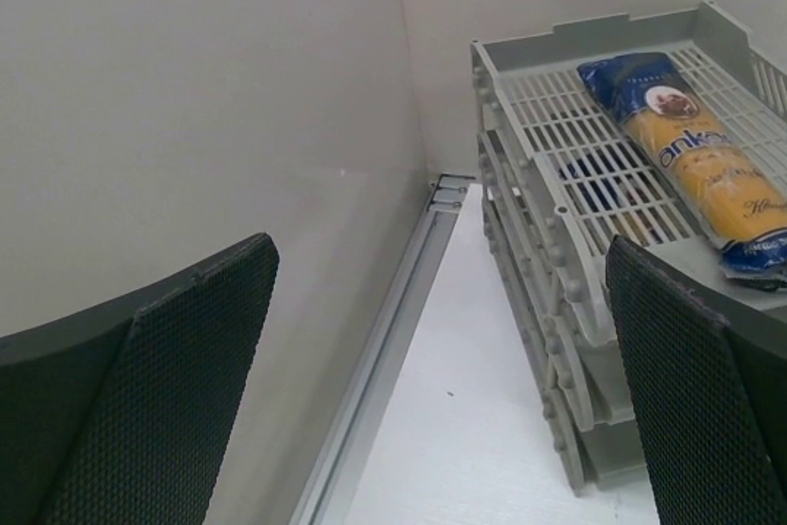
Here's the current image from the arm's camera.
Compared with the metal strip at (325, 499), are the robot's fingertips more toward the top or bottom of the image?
top
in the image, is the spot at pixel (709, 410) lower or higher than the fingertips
lower
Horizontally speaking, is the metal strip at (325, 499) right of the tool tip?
no
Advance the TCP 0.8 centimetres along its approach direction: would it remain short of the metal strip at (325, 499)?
yes
